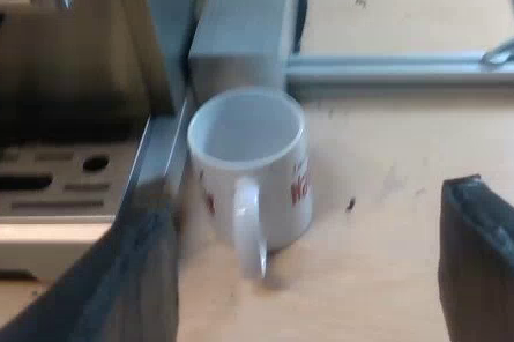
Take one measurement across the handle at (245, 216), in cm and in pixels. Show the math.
Real size ≈ 6.4 cm
Edge pixels: (241, 179), (254, 277)
Apparent size = √((254 - 241)² + (277 - 179)²) = 99 px
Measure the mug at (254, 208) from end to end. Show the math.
Real size ≈ 13.5 cm
Edge pixels: (241, 89), (262, 277)
Apparent size = √((262 - 241)² + (277 - 89)²) = 189 px
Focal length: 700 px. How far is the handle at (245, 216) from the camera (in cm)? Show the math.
Depth = focal length × real size / apparent size = 700 × 6.4 / 99 = 45.3 cm
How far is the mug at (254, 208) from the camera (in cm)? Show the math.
Depth = focal length × real size / apparent size = 700 × 13.5 / 189 = 50.0 cm
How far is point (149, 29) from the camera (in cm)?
51.8
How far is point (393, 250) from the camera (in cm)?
51.1
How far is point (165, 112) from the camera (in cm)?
56.5
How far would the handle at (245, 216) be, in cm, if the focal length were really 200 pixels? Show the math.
Depth = focal length × real size / apparent size = 200 × 6.4 / 99 = 12.9 cm
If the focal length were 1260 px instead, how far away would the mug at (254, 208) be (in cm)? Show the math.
Depth = focal length × real size / apparent size = 1260 × 13.5 / 189 = 90.0 cm
